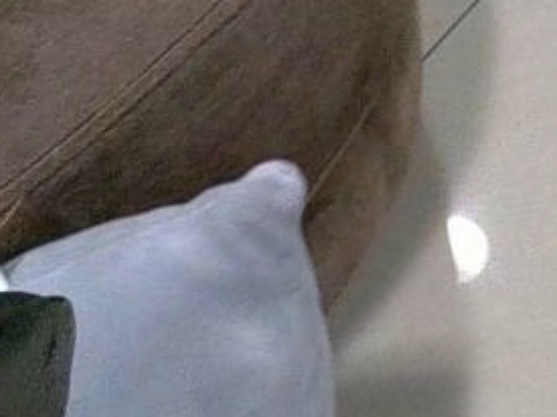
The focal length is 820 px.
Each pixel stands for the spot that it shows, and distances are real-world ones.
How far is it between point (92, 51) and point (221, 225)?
3.16 inches

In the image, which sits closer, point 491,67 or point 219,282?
point 219,282

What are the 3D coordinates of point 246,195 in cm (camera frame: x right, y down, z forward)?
(-0.9, -0.3, 22.8)

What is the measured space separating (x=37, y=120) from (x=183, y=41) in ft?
0.189

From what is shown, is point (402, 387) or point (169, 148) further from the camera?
point (402, 387)

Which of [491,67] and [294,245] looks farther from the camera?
[491,67]

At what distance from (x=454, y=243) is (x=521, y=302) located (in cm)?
6.5

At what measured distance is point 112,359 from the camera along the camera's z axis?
0.197 meters

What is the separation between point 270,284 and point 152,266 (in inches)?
1.43

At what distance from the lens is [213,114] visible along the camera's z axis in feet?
0.983

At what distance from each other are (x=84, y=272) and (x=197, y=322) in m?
0.031

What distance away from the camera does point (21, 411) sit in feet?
0.278

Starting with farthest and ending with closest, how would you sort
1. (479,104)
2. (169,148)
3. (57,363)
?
1. (479,104)
2. (169,148)
3. (57,363)

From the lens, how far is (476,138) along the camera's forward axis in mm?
640

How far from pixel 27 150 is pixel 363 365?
1.159 feet

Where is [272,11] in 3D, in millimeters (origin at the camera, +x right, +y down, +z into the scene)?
(-3, -73, 309)

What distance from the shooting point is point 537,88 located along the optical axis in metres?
0.659

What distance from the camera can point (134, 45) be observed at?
0.267 metres

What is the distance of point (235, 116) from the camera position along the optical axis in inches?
12.25

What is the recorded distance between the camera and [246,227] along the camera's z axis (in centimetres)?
22.2

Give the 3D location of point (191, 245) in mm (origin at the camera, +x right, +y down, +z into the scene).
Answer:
(-23, 10, 212)

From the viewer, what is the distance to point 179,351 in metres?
0.207

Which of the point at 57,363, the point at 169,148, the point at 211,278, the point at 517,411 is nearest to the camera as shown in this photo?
the point at 57,363
